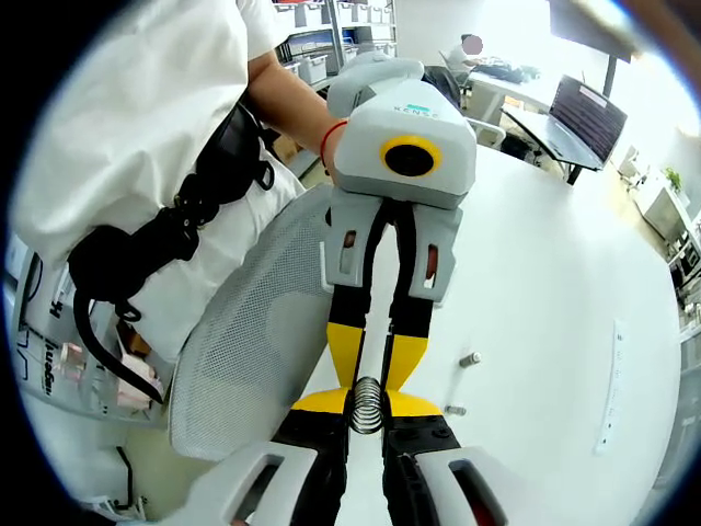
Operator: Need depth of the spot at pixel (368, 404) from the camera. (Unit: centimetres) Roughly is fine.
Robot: 10cm.
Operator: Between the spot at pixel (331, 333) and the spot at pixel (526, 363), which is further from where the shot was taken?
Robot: The spot at pixel (526, 363).
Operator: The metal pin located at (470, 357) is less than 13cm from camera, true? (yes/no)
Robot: No.
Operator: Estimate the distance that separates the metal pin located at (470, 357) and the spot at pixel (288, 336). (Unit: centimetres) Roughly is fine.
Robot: 26cm.
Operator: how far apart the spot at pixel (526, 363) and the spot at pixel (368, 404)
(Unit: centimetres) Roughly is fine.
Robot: 33cm.
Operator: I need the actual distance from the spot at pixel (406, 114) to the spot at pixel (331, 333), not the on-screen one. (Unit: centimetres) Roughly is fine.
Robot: 12cm.
